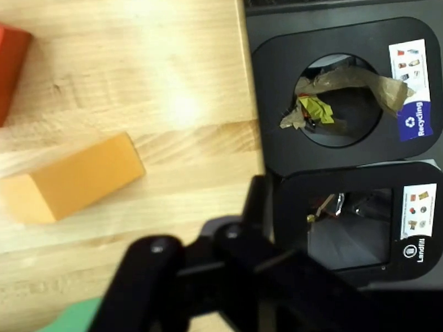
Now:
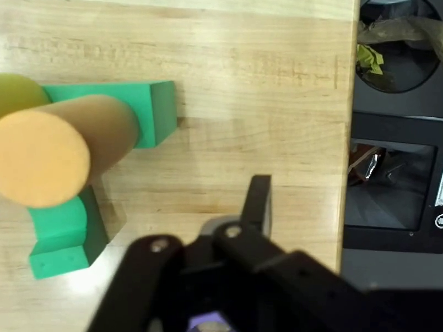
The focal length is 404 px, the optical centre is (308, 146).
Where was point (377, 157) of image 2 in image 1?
[342, 195]
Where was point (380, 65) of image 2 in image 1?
[330, 115]
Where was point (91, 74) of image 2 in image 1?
[42, 302]
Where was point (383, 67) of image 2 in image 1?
[334, 116]
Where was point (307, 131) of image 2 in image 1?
hidden
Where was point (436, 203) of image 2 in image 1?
[401, 237]
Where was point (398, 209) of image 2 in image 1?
[370, 241]
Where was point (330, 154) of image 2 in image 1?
hidden
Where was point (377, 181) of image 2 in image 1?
[348, 215]
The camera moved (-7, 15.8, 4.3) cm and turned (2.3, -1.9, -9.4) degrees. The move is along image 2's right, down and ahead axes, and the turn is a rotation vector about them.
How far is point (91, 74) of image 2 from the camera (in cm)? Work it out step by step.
Match in image 1: (42, 302)
Lens distortion: small
Corrected for the turn = (42, 302) rotated by (-2.3, 1.9, 9.4) degrees = (34, 273)
Shift in y = 273 − 74 = 199 px
Pixels from centre = 273 − 146 = 127 px
Depth = (focal length × move down − pixels from centre × move ahead) / shift = (404 × 15.8 − 127 × 4.3) / 199 = (6383.2 − 546.1) / 199 = 5837.1 / 199 = 29.3 cm
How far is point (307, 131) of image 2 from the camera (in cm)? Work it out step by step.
Match in image 1: hidden, so can't triangulate
Estimated depth ≈ 32.1 cm
